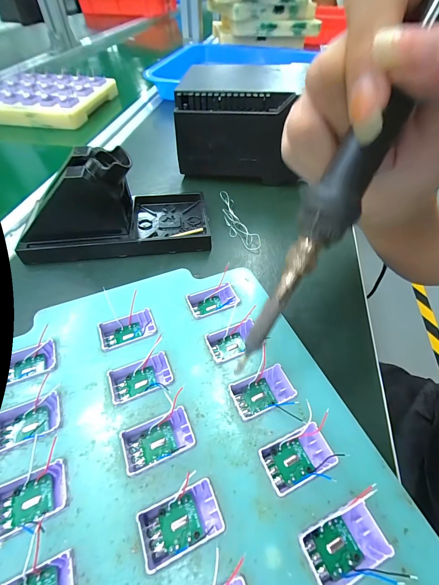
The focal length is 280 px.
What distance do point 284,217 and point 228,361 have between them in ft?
0.64

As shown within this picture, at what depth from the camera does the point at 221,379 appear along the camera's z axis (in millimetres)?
146

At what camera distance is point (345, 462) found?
12.3 cm

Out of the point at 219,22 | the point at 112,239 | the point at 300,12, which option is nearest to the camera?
the point at 112,239

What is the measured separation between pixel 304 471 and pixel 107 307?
0.14 meters

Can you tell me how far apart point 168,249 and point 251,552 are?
0.20 metres

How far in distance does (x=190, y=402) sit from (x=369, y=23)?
16.2cm

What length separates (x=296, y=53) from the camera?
610 millimetres

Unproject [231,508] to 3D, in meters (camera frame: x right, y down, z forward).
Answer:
(0.005, 0.087, 0.111)

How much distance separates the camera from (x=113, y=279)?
231mm

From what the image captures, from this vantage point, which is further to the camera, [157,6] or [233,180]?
[157,6]

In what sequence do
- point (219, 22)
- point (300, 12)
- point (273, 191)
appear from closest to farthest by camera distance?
point (273, 191), point (300, 12), point (219, 22)

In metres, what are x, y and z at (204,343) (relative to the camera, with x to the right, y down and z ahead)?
(-0.008, 0.029, 0.159)

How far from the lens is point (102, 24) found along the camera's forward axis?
1137 millimetres

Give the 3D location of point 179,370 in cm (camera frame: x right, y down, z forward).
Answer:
(-2.1, 4.2, 14.9)

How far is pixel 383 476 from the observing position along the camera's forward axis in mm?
120

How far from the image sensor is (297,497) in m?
0.12

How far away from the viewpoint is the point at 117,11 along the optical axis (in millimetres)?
1099

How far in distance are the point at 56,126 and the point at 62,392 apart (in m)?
0.47

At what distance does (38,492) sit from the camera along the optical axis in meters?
0.12

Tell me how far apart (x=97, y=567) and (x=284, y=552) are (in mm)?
69

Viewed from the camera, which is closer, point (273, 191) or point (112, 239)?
point (112, 239)

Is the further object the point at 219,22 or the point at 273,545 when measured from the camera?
the point at 219,22
